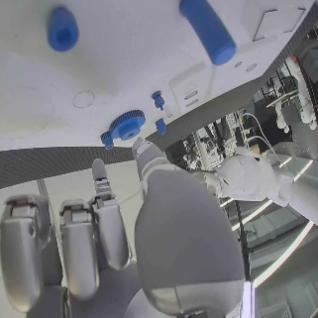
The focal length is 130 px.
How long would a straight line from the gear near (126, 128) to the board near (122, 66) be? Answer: around 9.7 cm
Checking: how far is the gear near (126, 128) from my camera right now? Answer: around 20.1 cm
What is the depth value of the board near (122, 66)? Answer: around 11.1 cm
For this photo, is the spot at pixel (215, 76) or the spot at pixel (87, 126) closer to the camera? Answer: the spot at pixel (87, 126)
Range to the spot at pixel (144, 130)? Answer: around 30.9 cm
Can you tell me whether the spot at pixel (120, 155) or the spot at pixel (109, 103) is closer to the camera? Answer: the spot at pixel (109, 103)
